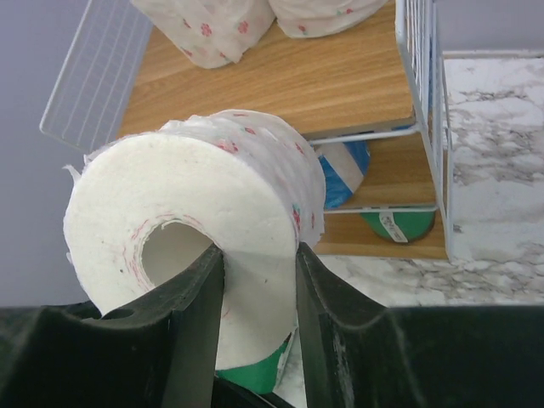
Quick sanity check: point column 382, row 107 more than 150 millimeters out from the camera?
Yes
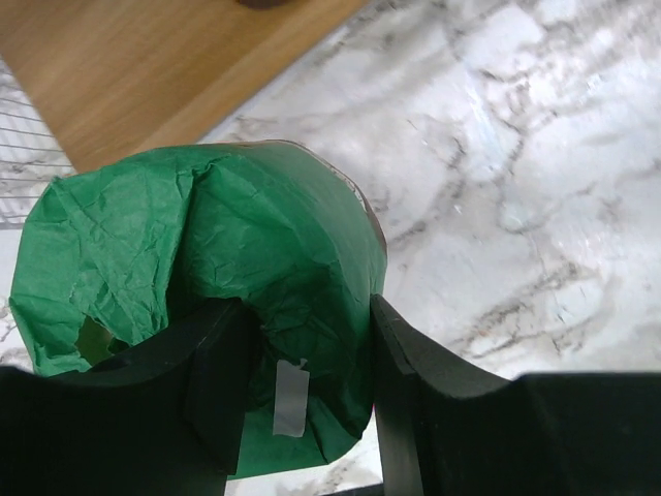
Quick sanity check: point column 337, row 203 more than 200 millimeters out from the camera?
No
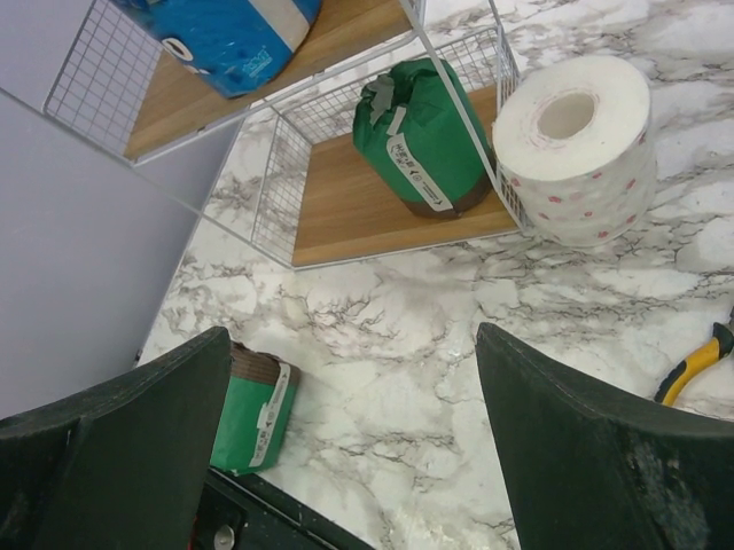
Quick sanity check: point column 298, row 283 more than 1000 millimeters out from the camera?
No
